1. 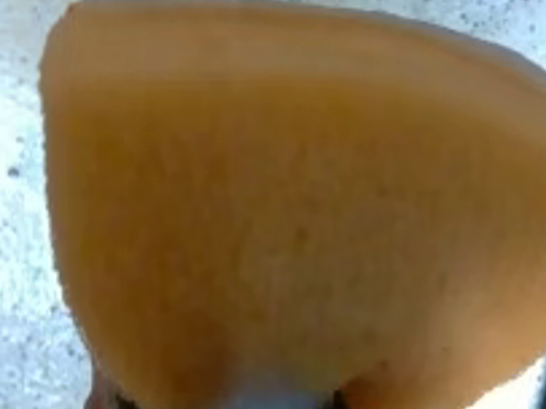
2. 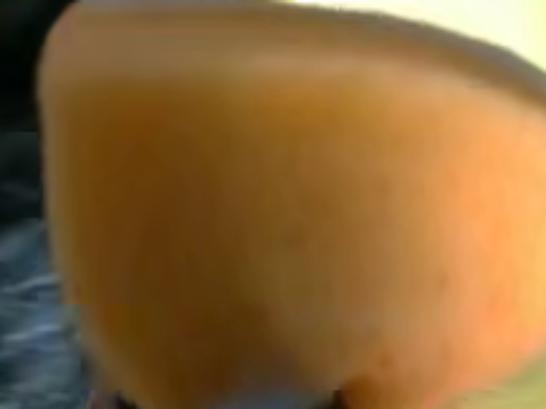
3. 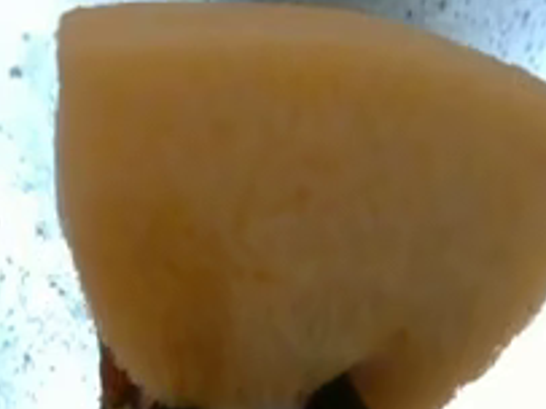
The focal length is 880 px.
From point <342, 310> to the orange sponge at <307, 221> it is 0.4 inches.
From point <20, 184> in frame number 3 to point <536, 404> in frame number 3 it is 5.2 inches.
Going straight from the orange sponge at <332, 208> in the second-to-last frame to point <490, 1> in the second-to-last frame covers 8.0 inches.
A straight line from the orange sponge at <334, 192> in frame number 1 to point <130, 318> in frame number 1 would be 1.0 inches long.
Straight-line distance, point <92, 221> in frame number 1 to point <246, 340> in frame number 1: 0.8 inches.
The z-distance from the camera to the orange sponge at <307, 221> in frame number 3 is 3.8 inches.
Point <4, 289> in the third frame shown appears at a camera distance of 8.2 inches.
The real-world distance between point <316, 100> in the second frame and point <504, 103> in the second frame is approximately 1.0 inches.
